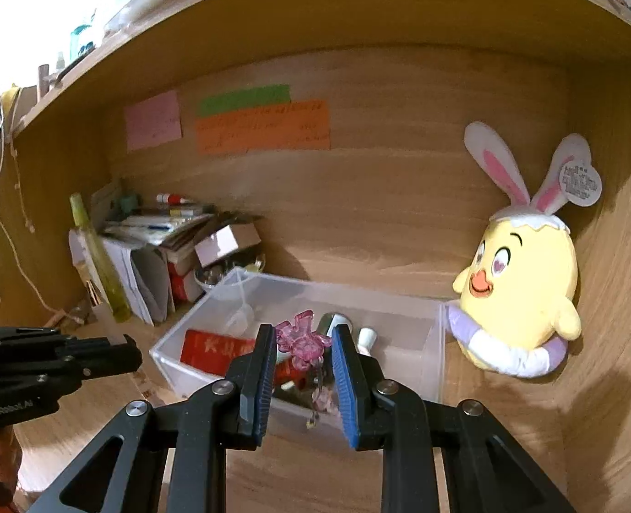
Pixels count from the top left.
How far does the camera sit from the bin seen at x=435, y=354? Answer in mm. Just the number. 237
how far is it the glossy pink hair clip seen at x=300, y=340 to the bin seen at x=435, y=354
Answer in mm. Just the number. 173
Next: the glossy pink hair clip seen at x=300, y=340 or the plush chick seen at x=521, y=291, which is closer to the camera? glossy pink hair clip
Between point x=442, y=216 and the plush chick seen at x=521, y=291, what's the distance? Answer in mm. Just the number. 160
